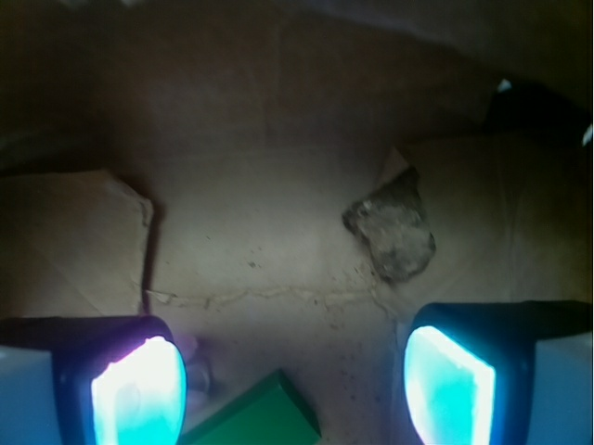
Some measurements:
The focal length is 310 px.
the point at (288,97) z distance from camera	125 mm
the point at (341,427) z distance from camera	124 mm
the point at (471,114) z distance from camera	125 mm
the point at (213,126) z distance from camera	134 mm
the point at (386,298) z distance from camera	128 mm
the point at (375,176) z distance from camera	134 mm
